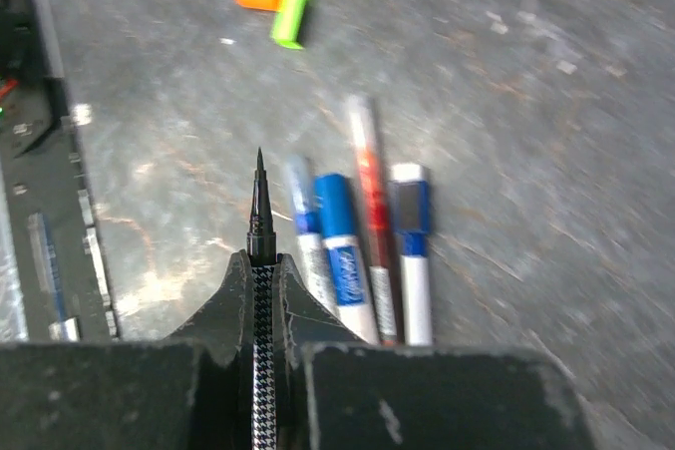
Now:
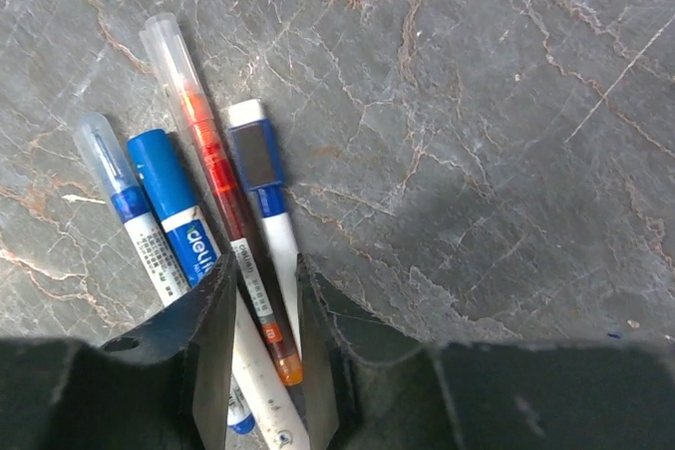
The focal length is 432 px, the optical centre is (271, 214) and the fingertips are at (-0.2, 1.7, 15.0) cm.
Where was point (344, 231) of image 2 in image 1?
[471, 282]
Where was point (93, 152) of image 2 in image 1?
[290, 182]
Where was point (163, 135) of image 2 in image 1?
[341, 178]
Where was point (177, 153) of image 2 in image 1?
[349, 193]
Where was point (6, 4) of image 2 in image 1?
[261, 76]
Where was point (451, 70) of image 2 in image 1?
[604, 162]
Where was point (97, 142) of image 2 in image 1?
[294, 176]
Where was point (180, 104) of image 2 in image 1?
[358, 158]
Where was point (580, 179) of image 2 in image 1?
out of view
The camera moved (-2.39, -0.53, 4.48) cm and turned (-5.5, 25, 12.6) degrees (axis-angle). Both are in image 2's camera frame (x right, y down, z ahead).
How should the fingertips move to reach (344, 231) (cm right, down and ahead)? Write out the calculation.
Match in image 1: (471, 282)
Lens distortion: small
Without the rotation = (471, 282) rotated by (5.5, -25, -12.6) degrees = (275, 214)
Parallax in x = 275 - 344 = -69 px
Pixels from centre = 275 - 271 = 4 px
Depth = (focal length * move right - pixels from centre * move ahead) / parallax = (432 * (-2.39) - 4 * 4.48) / (-69) = (-1032.48 - 17.92) / (-69) = -1050.4 / (-69) = 15.2 cm
Right of the camera = (x - centre x) * depth / focal length = (344 - 271) * 15.2 / 432 = 2.6 cm
Down from the camera = (y - centre y) * depth / focal length = (231 - 214) * 15.2 / 432 = 0.6 cm
Offset = (right, down, depth) - fingertips = (2.6, 0.6, 15.2) - (-0.2, 1.7, 15.0) = (2.8, -1.1, 0.2) cm
Between the fingers? maybe
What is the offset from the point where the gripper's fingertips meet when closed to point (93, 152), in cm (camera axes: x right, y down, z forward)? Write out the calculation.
Match in image 1: (290, 182)
Lens distortion: small, but the shift is too small to rely on once the turn is undone
Estimated depth ≈ 16.0 cm
Right of the camera = (x - centre x) * depth / focal length = (93 - 271) * 16.0 / 432 = -6.6 cm
Down from the camera = (y - centre y) * depth / focal length = (152 - 214) * 16.0 / 432 = -2.3 cm
Offset = (right, down, depth) - fingertips = (-6.6, -2.3, 16.0) - (-0.2, 1.7, 15.0) = (-6.4, -4.0, 1.0) cm
Between the fingers? no
